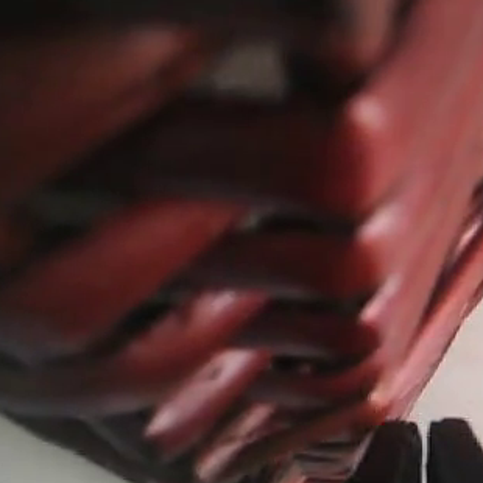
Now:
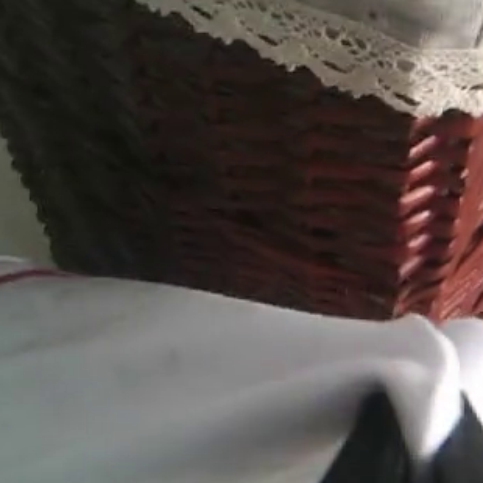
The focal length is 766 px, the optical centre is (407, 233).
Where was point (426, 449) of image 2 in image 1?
moved
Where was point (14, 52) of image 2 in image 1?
out of view
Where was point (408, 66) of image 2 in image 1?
out of view
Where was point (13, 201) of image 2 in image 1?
out of view
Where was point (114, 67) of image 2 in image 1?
out of view
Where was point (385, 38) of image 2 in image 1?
out of view
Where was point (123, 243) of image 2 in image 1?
out of view
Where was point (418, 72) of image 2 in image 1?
out of view
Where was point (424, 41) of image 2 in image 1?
out of view
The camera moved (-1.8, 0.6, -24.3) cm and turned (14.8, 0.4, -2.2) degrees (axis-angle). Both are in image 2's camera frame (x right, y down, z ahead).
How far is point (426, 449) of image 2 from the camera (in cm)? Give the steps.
Match in image 1: it moved, so can't triangulate
Estimated depth: about 9.8 cm
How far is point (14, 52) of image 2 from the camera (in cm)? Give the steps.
Match in image 1: out of view, so can't triangulate
Estimated depth: about 32.9 cm
